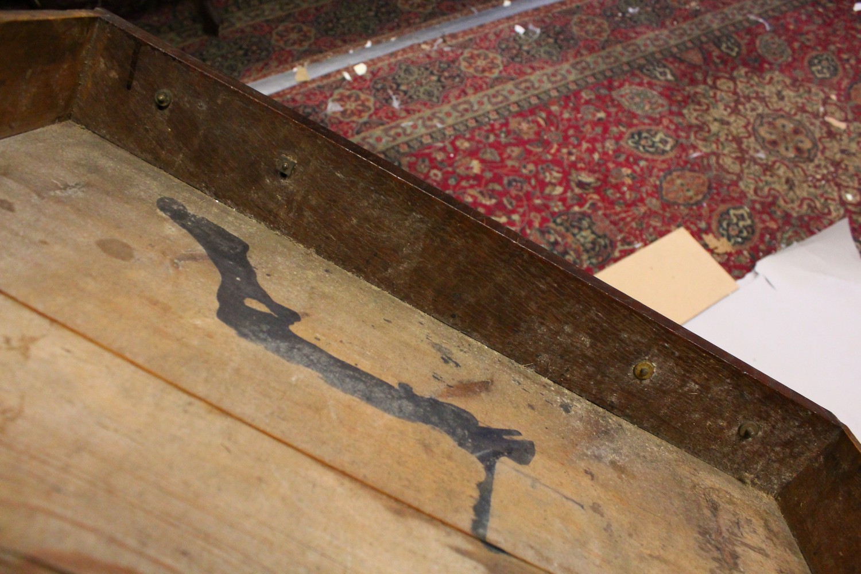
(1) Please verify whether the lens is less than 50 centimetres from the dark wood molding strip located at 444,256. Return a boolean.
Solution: false
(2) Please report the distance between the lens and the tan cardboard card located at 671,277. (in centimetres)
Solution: 131.3 centimetres
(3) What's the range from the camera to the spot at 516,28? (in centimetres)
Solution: 161.7 centimetres
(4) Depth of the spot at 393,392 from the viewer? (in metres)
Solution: 0.660 metres
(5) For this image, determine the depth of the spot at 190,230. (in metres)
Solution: 0.688 metres
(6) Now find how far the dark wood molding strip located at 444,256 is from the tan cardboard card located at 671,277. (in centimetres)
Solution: 70.2 centimetres
